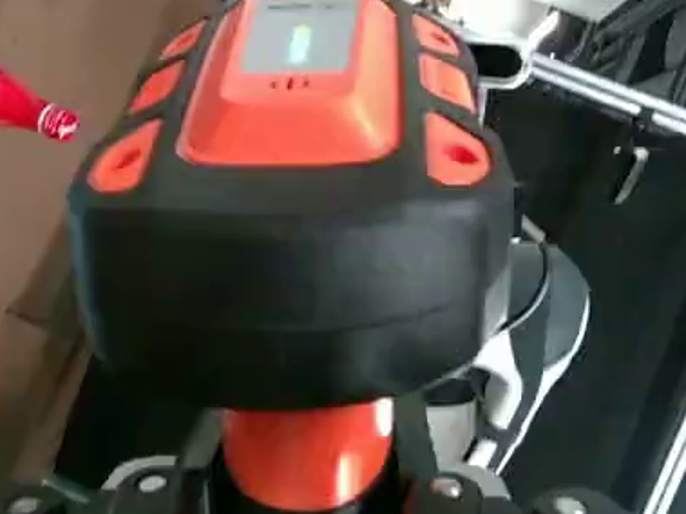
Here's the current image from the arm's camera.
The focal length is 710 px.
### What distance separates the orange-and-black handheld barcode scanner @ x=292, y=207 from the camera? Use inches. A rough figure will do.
4 in

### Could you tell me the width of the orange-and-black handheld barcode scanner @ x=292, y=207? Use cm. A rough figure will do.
7 cm

